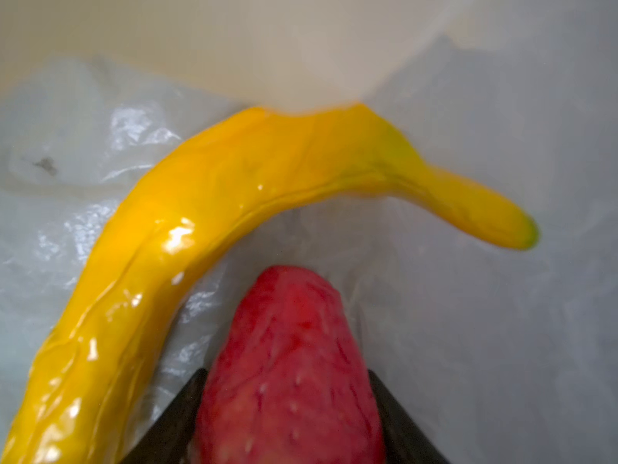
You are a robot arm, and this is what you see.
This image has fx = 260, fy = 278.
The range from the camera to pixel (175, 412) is 66 mm.
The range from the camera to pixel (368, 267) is 100 mm.
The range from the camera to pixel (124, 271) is 58 mm.
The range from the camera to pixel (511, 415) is 113 mm.
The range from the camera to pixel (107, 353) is 62 mm.
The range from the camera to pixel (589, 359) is 118 mm.
